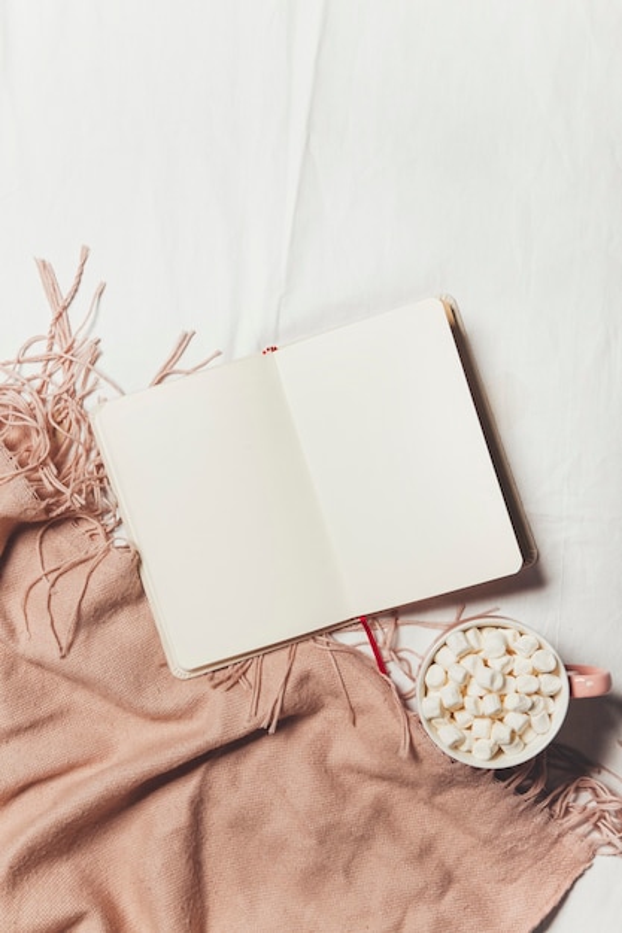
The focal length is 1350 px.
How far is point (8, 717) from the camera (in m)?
0.95
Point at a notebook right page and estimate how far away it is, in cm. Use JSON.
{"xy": [399, 458], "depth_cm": 95.9}
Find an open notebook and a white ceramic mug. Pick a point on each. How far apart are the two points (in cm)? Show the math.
Open notebook: pixel (311, 485), depth ~ 96.3 cm
White ceramic mug: pixel (498, 692), depth ~ 91.1 cm
Difference across the image ~ 18.9 cm
Depth difference = 96.3 - 91.1 = 5.2 cm
Distance = sqrt(difference across the image**2 + depth difference**2) = sqrt(18.9**2 + 5.2**2) = 19.6 cm
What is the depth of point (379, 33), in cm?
99.6
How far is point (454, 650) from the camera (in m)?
0.92
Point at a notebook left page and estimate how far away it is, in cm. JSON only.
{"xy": [220, 514], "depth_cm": 95.3}
